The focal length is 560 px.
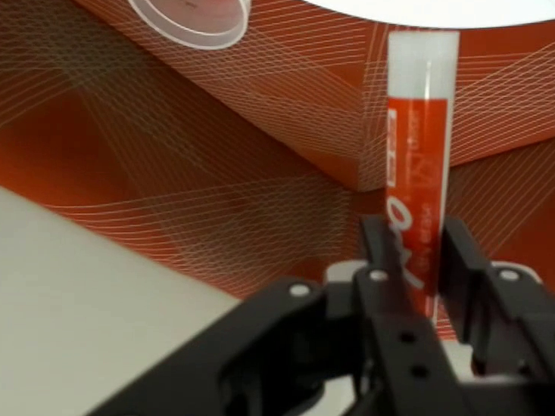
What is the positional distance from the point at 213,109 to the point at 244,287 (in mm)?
391

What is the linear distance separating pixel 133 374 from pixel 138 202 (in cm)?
42.9

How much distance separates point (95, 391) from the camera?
1.208m

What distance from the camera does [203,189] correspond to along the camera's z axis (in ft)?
3.779

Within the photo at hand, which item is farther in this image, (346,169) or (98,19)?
(346,169)

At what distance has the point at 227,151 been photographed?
1.191 meters

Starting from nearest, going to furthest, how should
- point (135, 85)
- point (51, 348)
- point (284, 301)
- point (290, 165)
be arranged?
point (284, 301), point (135, 85), point (51, 348), point (290, 165)

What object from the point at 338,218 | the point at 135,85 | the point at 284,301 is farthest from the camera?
the point at 338,218

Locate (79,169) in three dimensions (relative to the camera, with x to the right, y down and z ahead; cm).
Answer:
(-35.4, -6.9, 101.8)

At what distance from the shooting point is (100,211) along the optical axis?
105.0 cm

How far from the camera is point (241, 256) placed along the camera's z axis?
1.195 m

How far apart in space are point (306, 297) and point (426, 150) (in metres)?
0.054

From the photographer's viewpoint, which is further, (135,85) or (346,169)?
(346,169)

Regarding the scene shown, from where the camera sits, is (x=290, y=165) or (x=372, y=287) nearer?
(x=372, y=287)

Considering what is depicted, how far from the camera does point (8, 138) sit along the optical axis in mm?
958

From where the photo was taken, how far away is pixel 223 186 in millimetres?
1181

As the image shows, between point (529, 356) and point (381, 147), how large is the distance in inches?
43.78

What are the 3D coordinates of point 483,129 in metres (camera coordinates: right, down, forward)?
(0.379, -0.144, 0.999)

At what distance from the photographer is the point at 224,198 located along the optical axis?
46.40 inches

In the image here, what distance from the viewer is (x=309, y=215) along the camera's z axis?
131.4 cm

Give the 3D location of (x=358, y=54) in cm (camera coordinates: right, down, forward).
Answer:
(13.9, -26.4, 93.7)

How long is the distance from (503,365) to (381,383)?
3.4cm

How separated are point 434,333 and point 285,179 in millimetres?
1180
